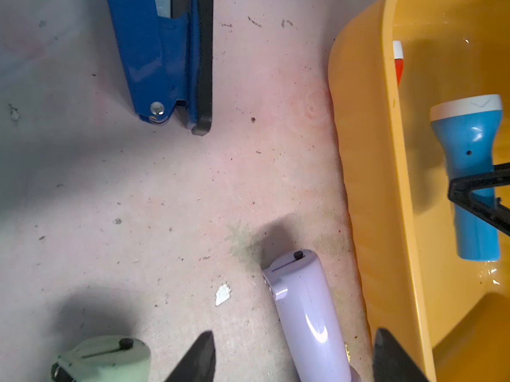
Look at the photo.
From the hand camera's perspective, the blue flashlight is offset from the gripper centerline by 0.020 meters up.
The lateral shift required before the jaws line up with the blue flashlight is 0.125 meters right.
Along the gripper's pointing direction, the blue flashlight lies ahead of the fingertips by 0.144 meters.
